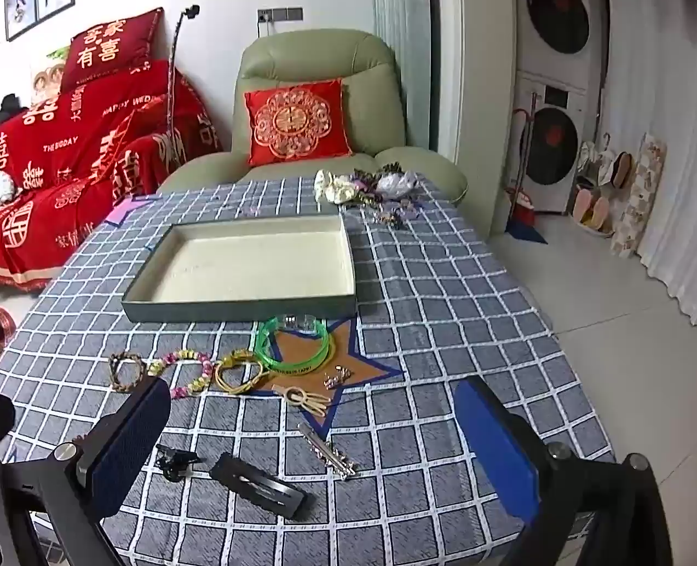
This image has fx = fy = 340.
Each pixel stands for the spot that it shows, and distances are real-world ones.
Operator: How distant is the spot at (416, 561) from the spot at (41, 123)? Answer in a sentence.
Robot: Measured point to point, the spot at (41, 123) and the spot at (416, 561) are 243.8 cm apart.
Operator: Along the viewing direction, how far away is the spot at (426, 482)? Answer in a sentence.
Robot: The estimated depth of the spot at (426, 482) from the camera is 23.3 cm.
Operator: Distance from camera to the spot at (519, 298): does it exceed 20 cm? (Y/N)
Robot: Y.
